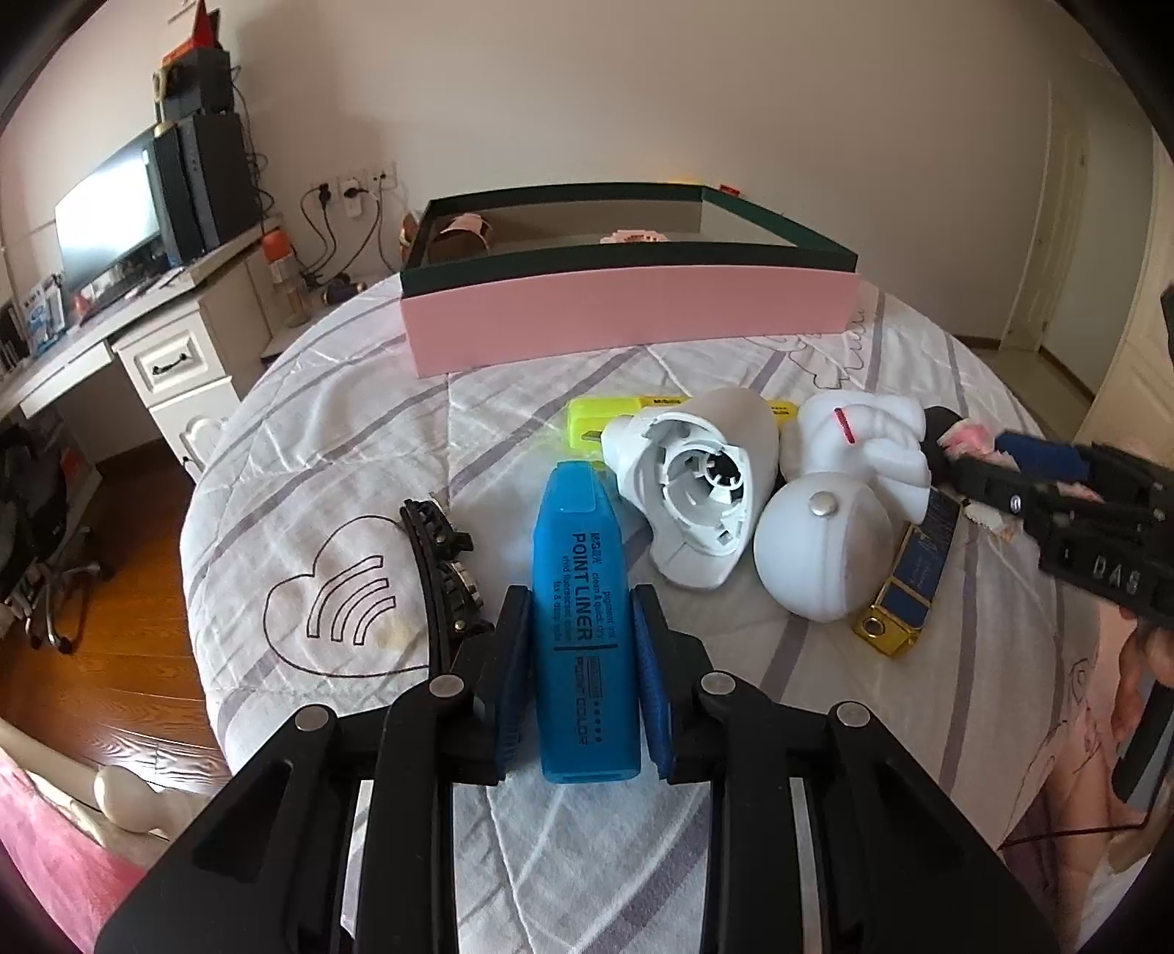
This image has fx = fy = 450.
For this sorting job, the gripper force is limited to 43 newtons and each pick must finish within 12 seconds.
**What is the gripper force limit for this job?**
The gripper force is limited to 43 newtons.

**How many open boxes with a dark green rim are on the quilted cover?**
There is one open box with a dark green rim.

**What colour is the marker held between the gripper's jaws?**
The marker is blue.

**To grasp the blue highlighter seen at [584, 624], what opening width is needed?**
~2.4 centimetres

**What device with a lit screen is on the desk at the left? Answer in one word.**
Monitor

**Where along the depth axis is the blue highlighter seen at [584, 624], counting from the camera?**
~10.5 centimetres

